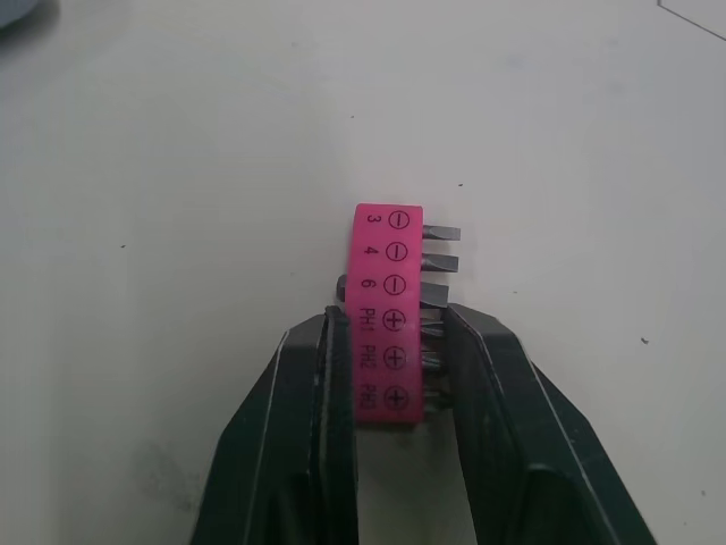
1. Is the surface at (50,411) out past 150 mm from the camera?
No.
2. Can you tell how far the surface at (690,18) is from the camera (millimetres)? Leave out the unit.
129
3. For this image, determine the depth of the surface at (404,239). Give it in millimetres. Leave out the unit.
98
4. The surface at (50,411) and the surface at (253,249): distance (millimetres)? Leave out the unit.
53
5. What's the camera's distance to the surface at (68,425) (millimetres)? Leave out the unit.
90
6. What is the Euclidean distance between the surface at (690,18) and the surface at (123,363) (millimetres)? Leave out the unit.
179
